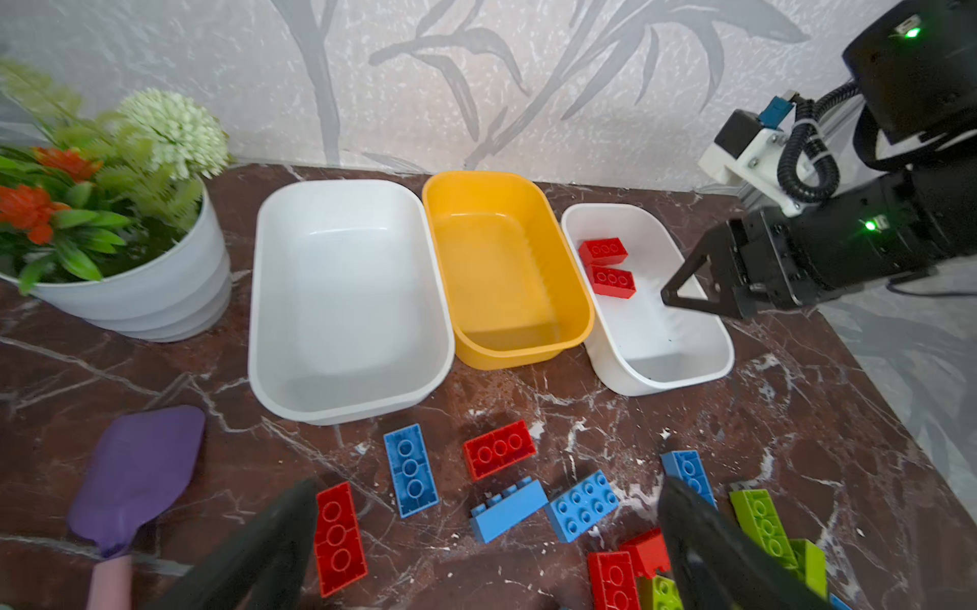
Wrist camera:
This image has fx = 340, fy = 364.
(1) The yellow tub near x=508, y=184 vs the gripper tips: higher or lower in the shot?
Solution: Higher
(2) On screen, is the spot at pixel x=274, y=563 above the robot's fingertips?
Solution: No
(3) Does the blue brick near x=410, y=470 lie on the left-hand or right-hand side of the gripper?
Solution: Left
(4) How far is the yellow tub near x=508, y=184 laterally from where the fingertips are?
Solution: Right: 35 millimeters
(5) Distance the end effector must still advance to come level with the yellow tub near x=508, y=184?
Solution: About 421 millimeters
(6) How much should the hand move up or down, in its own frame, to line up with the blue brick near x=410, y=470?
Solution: Down: 173 millimeters
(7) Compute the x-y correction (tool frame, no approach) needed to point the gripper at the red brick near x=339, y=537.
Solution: Left: 112 millimeters; down: 180 millimeters
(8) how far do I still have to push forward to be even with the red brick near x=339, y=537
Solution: About 100 millimeters
